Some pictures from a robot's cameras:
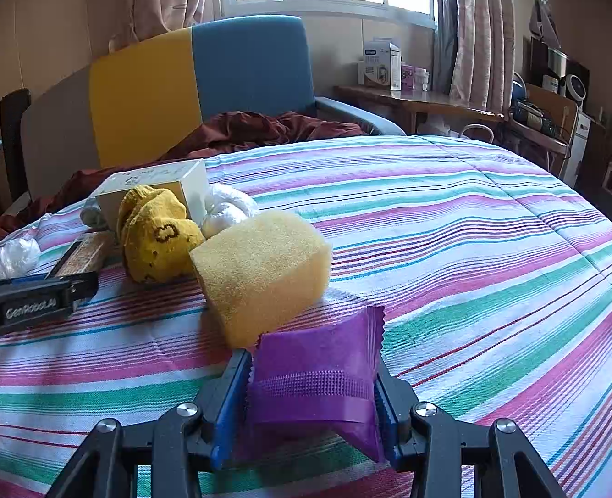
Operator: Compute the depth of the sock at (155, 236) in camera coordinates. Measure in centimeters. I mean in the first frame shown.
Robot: 14.9 centimeters.
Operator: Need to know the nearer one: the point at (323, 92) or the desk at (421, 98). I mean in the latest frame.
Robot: The desk at (421, 98) sits closer.
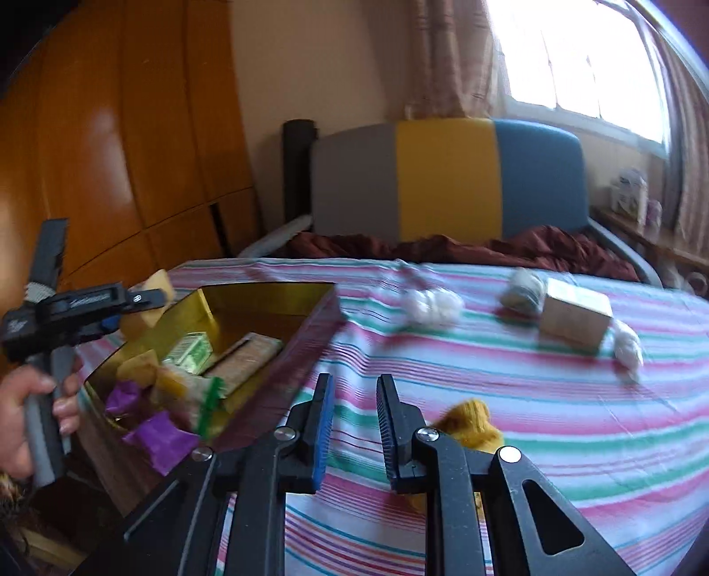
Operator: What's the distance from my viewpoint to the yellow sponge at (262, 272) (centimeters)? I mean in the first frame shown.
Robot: It's 12.9 centimeters away.
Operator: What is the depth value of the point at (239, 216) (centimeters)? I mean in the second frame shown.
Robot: It's roughly 130.5 centimeters from the lens.
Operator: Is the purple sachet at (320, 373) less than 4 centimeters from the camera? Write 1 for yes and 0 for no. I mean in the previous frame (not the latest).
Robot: 0
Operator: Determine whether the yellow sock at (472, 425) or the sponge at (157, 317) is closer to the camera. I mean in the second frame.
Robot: The yellow sock is in front.
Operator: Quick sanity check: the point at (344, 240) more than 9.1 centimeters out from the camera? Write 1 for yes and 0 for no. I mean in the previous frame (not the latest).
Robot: 1
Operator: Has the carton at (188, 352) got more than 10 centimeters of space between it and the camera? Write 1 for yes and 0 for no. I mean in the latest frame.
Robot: 1
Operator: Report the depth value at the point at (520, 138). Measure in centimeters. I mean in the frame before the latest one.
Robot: That's 112.4 centimeters.
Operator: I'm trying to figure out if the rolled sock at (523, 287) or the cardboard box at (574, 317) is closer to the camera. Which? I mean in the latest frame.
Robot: The cardboard box is closer.
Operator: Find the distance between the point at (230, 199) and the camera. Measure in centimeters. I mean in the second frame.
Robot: I'd say 122.3 centimeters.
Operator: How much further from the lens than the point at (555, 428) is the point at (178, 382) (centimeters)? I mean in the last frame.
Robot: Estimated 4.9 centimeters.
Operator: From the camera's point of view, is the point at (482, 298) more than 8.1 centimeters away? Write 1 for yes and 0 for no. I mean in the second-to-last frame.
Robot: 1
